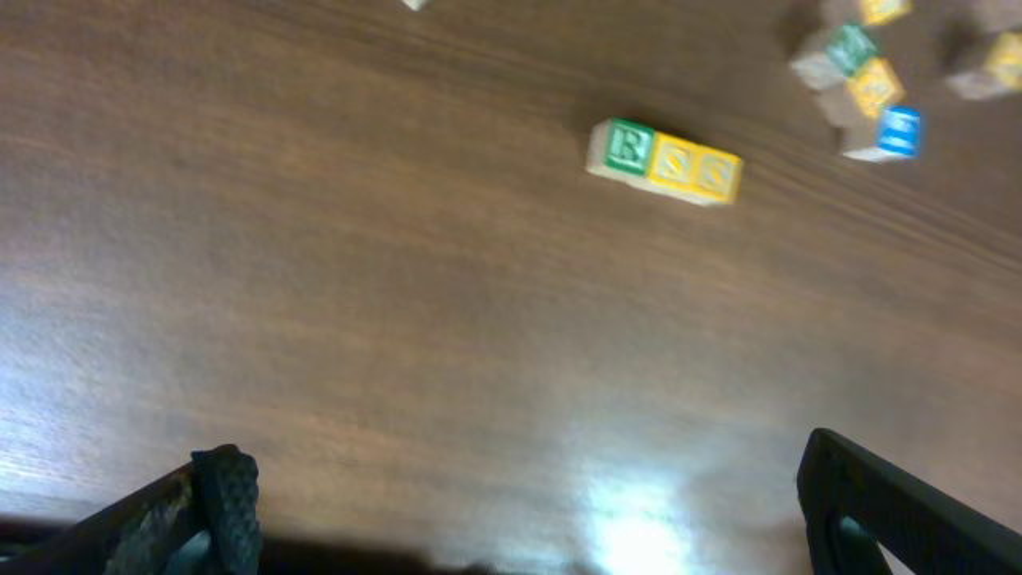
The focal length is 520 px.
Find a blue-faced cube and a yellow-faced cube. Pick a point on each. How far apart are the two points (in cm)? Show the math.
Blue-faced cube: at (885, 141), depth ≈ 35.8 cm
Yellow-faced cube: at (874, 87), depth ≈ 35.1 cm
Gap across the image ≈ 3.7 cm
Depth gap = 35.8 − 35.1 = 0.7 cm
Total distance = √(gap across the image² + depth gap²) = √(3.7² + 0.7²) = 3.8 cm
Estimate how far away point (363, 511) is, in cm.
33.8
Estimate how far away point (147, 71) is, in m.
0.29
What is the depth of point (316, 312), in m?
0.32
